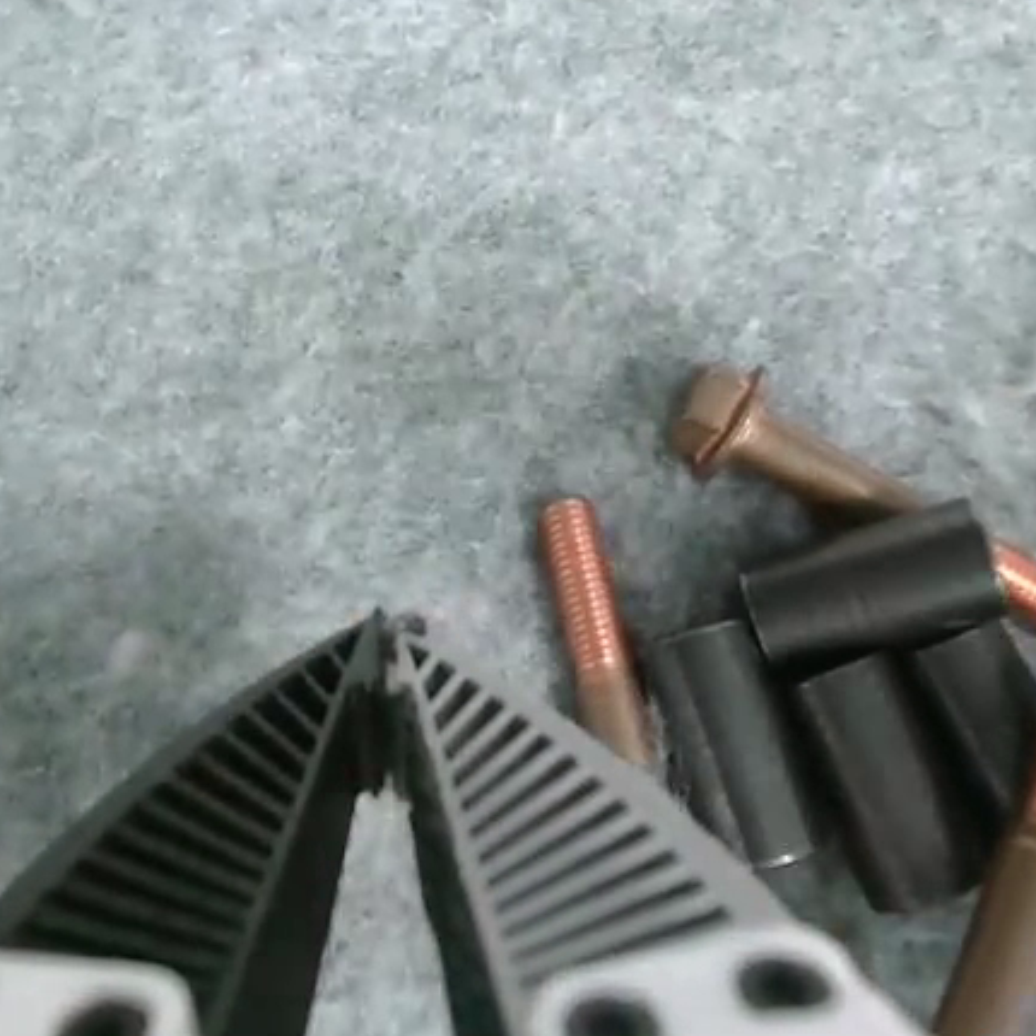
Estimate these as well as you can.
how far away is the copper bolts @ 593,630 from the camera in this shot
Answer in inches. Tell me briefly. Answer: Measured from the camera, the copper bolts @ 593,630 is 6.4 in away.
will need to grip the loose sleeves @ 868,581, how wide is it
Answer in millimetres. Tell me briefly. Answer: To fit around the loose sleeves @ 868,581, the fingers should spread 17 mm.
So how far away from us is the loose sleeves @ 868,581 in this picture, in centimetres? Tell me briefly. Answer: In this image, the depth of the loose sleeves @ 868,581 is roughly 15.4 cm.
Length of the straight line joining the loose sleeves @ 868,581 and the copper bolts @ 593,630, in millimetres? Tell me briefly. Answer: The real-world distance between the loose sleeves @ 868,581 and the copper bolts @ 593,630 is approximately 39 mm.
